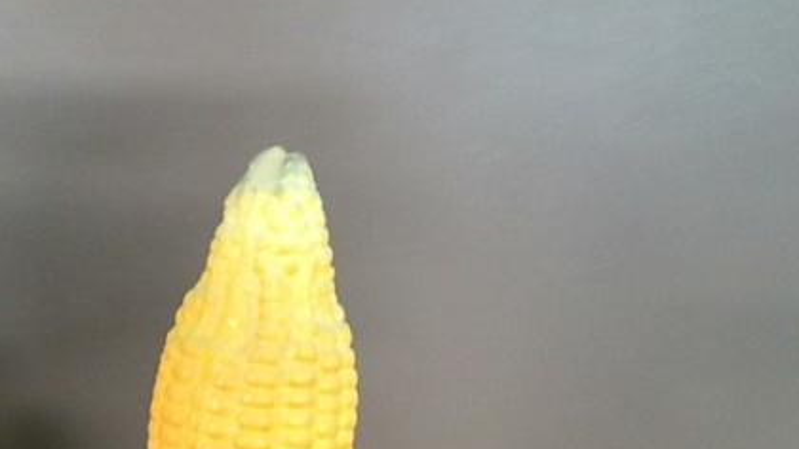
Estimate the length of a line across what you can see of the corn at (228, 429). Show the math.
True span ≈ 4.0 cm
Edges: (149, 428), (352, 432)
Apparent span = sqrt((352 - 149)^2 + (432 - 428)^2) = 203 px
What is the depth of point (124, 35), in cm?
33.4
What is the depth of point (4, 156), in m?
0.352
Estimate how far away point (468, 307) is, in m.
0.356
